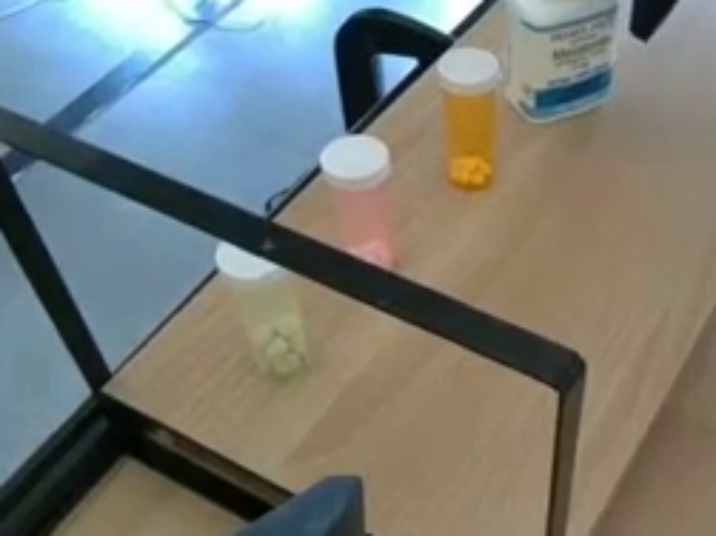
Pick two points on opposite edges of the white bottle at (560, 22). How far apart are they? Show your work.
True size ~ 5.1 cm
Edges: (509, 22), (614, 22)
Size in pixels = 614 - 509 = 105 px
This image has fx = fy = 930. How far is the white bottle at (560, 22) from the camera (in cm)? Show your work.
Depth = focal length * true size / size in pixels = 930 * 5.1 / 105 = 45.2 cm
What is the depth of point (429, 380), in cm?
36.9
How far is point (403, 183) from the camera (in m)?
0.442
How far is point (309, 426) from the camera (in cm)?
35.6
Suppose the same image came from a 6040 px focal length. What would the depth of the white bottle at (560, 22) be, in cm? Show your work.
Depth = focal length * true size / size in pixels = 6040 * 5.1 / 105 = 293.4 cm
